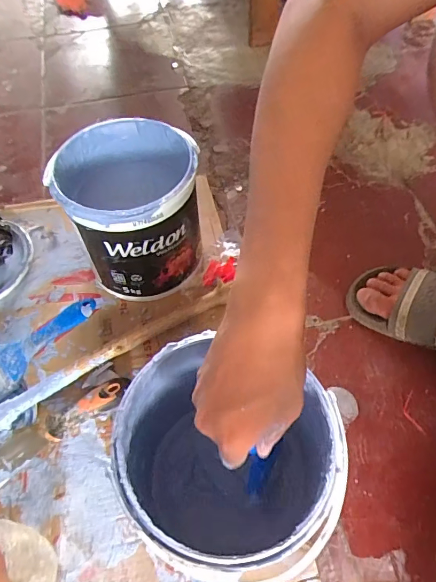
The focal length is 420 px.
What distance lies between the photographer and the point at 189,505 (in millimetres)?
486

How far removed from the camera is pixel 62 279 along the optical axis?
0.652 metres

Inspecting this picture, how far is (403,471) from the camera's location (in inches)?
19.22

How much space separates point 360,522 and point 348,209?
48.9 cm

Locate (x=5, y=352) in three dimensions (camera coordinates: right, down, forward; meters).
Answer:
(-0.283, 0.082, 0.557)

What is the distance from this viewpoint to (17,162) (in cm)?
86.4

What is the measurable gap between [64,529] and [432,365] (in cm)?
49.8

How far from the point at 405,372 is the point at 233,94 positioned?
71.3 centimetres

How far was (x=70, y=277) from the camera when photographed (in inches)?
25.74

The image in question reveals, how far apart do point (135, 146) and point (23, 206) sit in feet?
0.893

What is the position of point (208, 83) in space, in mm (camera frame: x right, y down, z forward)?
(-23, -491, 989)

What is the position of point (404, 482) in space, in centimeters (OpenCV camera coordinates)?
(21.5, 22.1, 48.2)

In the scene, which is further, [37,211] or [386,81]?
[386,81]

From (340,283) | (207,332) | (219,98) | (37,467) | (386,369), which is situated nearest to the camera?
(207,332)

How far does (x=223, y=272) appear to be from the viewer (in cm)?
62.8

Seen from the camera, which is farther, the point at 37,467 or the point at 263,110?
the point at 37,467

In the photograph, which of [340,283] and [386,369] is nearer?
[386,369]

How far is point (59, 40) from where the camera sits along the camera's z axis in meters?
1.184

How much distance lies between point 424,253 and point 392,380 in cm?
23.3

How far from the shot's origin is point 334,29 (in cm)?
29.5

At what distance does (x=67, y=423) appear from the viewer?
19.90 inches

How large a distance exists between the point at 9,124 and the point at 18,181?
0.191 m

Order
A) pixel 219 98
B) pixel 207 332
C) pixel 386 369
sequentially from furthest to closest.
pixel 219 98
pixel 386 369
pixel 207 332
